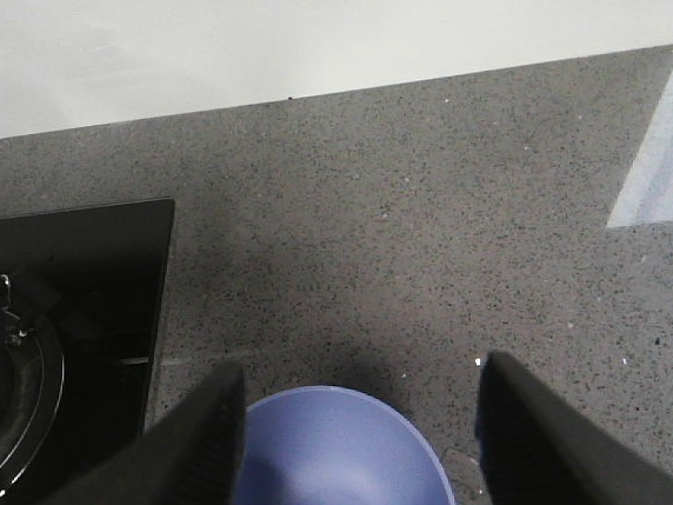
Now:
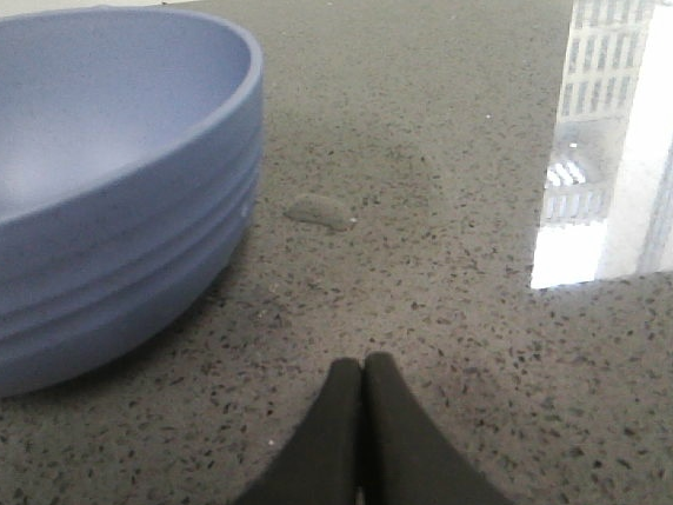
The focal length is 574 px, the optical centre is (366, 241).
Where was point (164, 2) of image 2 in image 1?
[290, 98]
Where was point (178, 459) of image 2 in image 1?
out of view
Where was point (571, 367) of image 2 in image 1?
out of view
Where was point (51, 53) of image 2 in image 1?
[299, 405]
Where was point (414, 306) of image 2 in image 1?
out of view
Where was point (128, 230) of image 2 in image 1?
out of view
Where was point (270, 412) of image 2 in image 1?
out of view
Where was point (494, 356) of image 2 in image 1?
out of view
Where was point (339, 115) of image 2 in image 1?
[464, 337]
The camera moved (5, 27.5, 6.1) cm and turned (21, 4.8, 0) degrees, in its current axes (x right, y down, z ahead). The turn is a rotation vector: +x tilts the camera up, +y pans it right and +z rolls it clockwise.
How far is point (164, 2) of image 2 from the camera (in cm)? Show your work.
Match in image 1: (290, 98)
Lens distortion: small
Without the rotation = (290, 98) rotated by (-21, -4.8, 0) degrees = (242, 311)
Shift in y = 311 - 2 = 309 px
Pixels from centre = 311 - 241 = 70 px
Depth = (focal length · move down - pixels from centre · move ahead) / shift = (574 · 27.5 - 70 · 6.1) / 309 = (15785 - 427) / 309 = 15358 / 309 = 49.7 cm
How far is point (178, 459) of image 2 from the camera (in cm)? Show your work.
Match in image 1: out of view, so can't triangulate
Depth by eye ≈ 14.5 cm
